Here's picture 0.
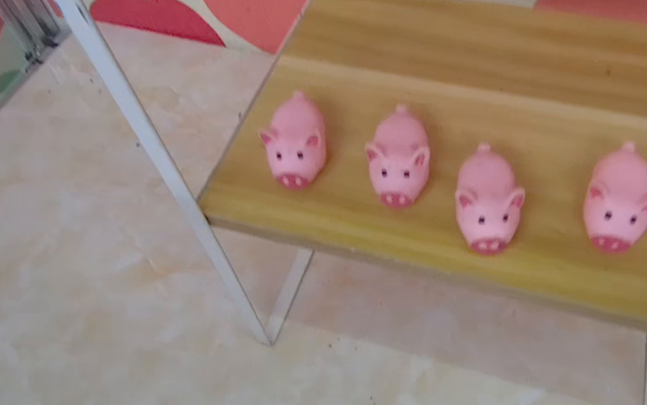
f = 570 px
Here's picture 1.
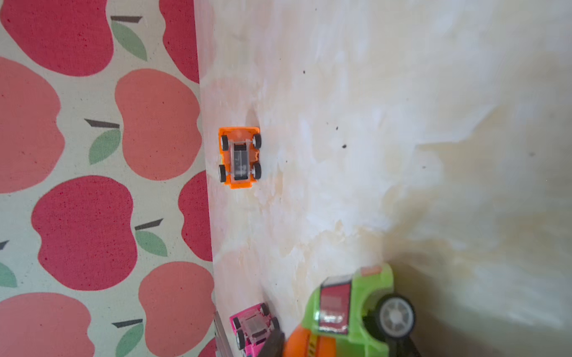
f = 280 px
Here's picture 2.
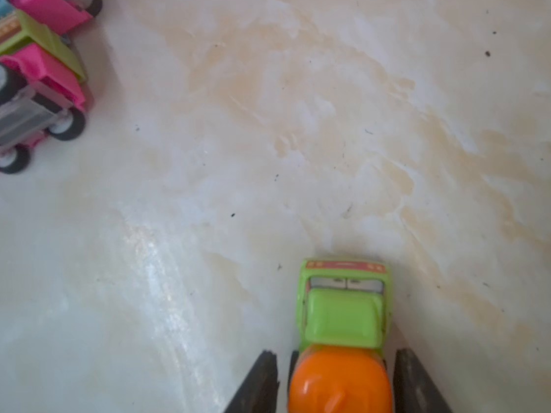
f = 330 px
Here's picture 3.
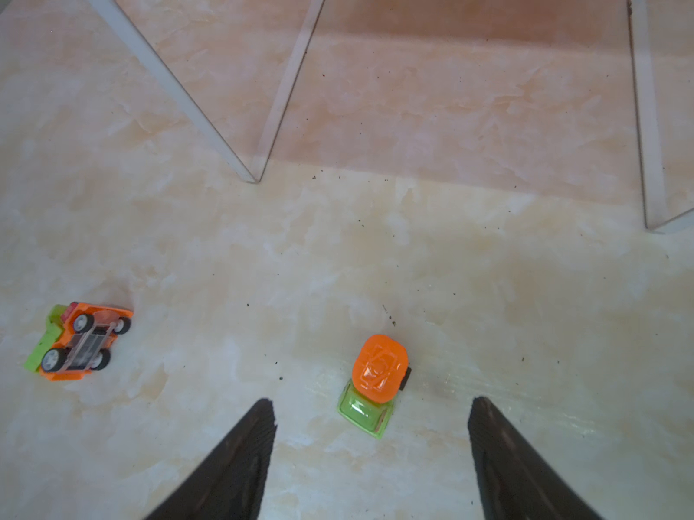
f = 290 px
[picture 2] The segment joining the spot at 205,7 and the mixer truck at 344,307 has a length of 12.6 cm.
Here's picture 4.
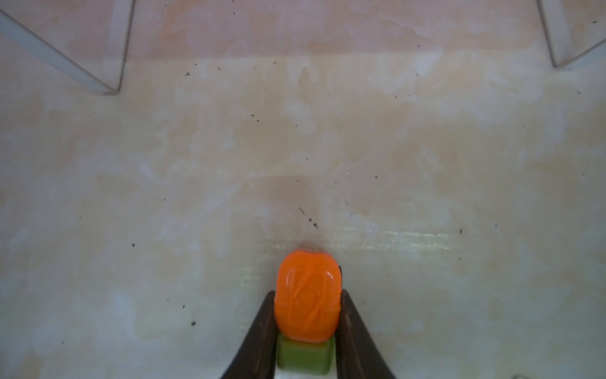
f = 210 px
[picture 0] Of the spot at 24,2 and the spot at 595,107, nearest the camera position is the spot at 595,107.
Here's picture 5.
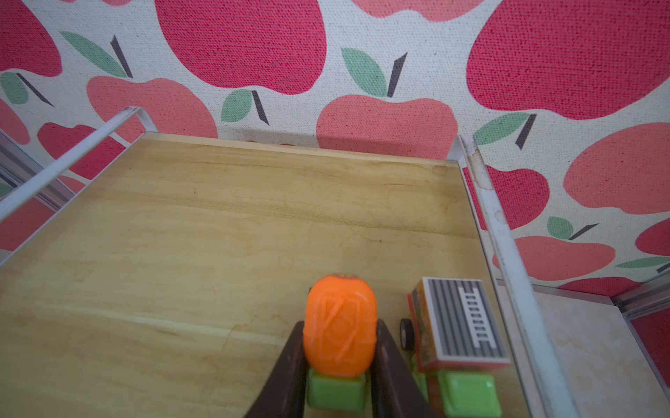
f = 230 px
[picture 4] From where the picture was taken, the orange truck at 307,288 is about 7.9 cm away.
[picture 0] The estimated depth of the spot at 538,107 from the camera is 31.5 cm.
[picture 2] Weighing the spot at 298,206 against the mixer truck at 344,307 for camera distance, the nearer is the mixer truck at 344,307.
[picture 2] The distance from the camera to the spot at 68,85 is 13.0 cm.
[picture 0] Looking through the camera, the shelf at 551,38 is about 34.5 cm away.
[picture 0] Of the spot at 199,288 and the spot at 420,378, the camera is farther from the spot at 199,288.
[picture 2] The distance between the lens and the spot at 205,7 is 14.1 cm.
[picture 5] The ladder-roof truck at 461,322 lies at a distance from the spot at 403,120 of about 25.6 cm.
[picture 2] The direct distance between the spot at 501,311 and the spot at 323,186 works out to 7.4 cm.
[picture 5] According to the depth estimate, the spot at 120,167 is 19.2 cm from the camera.
